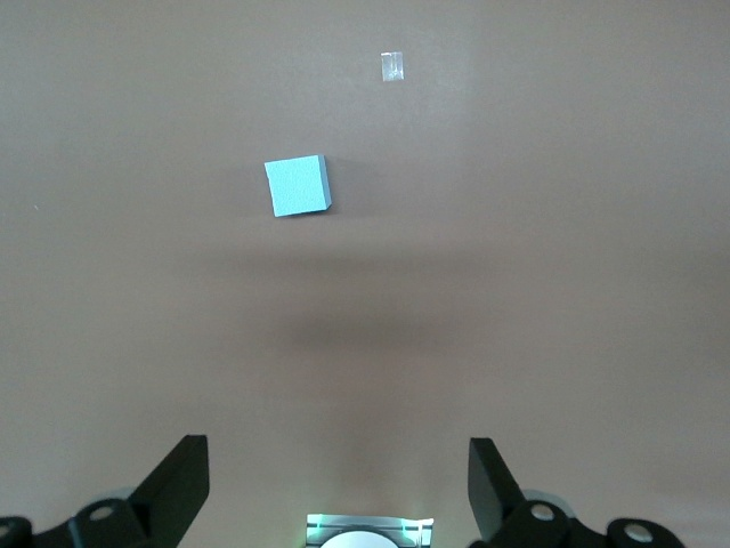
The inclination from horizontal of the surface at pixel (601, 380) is 0 deg.
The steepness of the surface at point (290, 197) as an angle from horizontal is 2 deg.
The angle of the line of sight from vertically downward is 16 deg.
